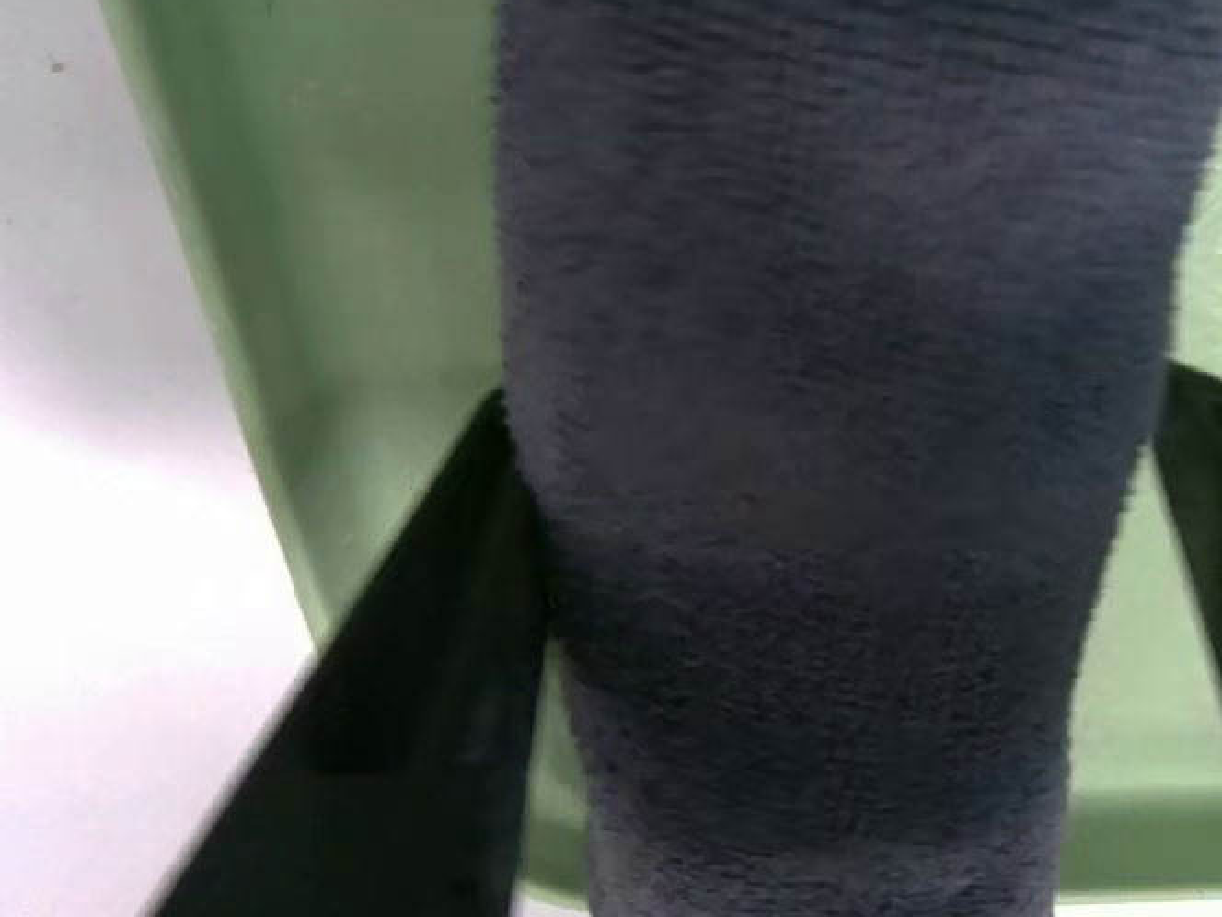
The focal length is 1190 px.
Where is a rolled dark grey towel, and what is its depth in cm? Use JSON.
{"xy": [841, 389], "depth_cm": 8.4}
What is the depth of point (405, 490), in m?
0.14
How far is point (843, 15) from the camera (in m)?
0.07
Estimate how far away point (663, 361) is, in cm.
8.6
